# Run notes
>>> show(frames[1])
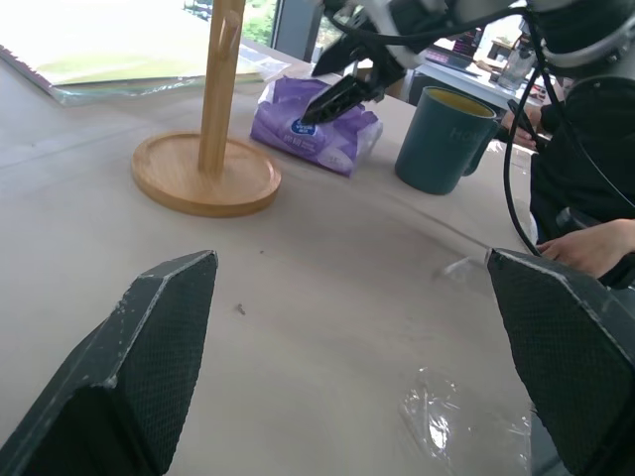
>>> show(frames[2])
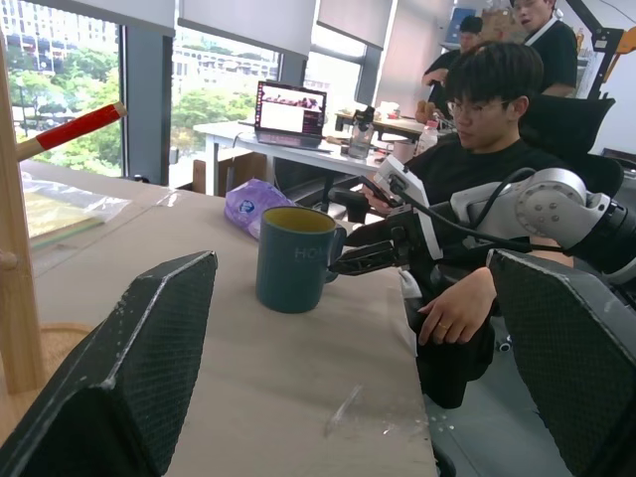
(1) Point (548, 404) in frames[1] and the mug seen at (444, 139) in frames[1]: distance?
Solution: about 346 mm
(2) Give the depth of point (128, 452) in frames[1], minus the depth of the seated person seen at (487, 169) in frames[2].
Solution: -861 mm
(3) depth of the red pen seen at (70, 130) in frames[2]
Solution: about 208 mm
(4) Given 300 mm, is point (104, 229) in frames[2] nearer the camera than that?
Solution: no
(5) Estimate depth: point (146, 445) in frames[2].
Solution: about 64 mm
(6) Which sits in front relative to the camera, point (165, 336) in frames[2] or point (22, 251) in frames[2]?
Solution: point (165, 336) in frames[2]
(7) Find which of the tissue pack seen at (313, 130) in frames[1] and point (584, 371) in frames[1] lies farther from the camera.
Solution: the tissue pack seen at (313, 130) in frames[1]
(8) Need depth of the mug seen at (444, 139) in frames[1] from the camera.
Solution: about 384 mm
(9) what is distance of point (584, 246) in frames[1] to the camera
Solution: about 667 mm
